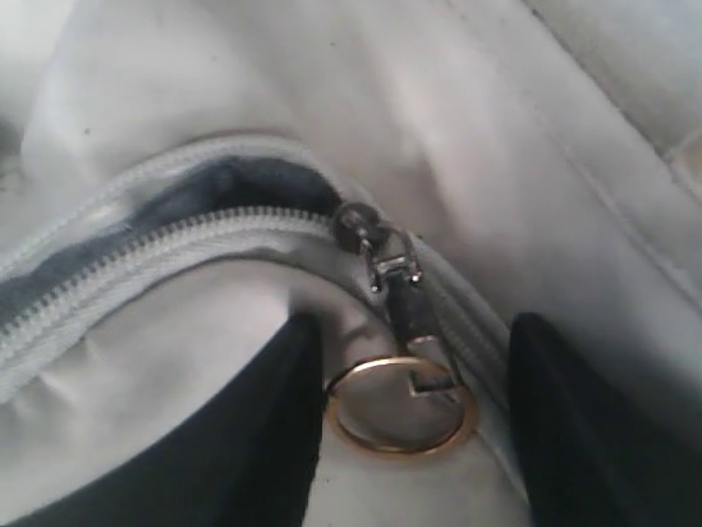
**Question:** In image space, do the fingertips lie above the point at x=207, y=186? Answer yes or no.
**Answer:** no

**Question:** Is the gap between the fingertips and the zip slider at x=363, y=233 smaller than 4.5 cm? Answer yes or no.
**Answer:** yes

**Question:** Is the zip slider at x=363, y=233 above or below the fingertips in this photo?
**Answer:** above

